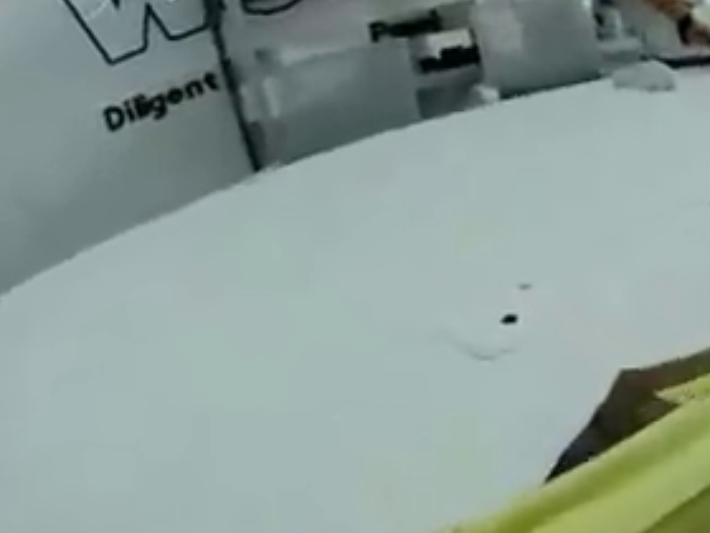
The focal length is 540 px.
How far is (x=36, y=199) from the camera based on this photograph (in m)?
2.057

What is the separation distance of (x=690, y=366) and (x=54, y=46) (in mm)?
2476

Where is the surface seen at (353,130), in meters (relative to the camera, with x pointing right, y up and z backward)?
(-0.010, 0.456, -1.772)

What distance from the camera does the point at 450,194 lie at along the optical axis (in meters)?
0.503

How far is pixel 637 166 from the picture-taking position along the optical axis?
466mm

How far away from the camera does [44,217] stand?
2.087 m

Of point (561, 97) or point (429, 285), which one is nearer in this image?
point (429, 285)

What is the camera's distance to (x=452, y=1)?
255.4 centimetres

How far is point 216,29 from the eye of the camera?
2194 mm

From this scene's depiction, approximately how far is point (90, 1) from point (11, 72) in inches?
17.52

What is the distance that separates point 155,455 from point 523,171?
0.423 m

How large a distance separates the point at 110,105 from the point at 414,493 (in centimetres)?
235.6

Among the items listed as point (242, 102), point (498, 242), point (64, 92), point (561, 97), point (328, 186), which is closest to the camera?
point (498, 242)

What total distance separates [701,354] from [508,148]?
436 millimetres

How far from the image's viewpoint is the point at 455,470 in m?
0.201

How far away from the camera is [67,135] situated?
2.061 metres

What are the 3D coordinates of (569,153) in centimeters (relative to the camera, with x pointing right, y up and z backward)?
(22.6, 12.7, -54.0)

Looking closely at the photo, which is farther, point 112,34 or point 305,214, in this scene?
point 112,34

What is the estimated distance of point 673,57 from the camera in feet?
3.474

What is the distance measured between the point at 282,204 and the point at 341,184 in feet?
0.238

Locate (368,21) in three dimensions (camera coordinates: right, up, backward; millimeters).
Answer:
(44, 1197, -2440)

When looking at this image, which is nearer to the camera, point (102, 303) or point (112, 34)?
point (102, 303)

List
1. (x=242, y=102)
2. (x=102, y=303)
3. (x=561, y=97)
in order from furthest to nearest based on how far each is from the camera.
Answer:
(x=242, y=102) → (x=561, y=97) → (x=102, y=303)
